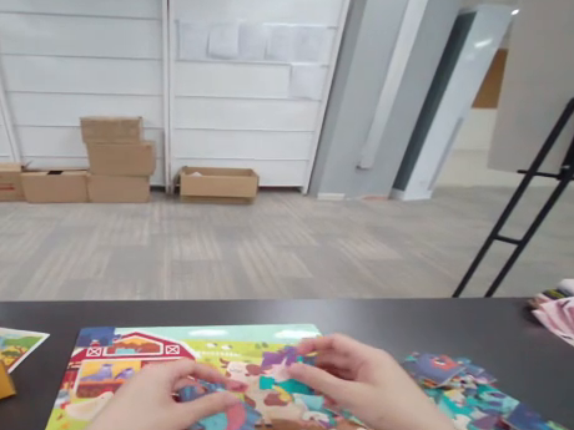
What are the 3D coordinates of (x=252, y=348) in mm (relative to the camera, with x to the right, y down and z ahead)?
(-42, 213, 442)

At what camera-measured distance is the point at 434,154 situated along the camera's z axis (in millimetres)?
3446

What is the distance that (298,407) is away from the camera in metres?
0.35

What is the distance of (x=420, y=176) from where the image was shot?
344.7 cm

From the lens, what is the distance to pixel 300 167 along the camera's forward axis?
3.31m

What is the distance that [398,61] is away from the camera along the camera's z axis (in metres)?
2.94

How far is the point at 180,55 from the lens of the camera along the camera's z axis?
264.2 centimetres

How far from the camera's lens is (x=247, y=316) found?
157.3cm

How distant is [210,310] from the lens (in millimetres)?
1558

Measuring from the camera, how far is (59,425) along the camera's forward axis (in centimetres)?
27.7
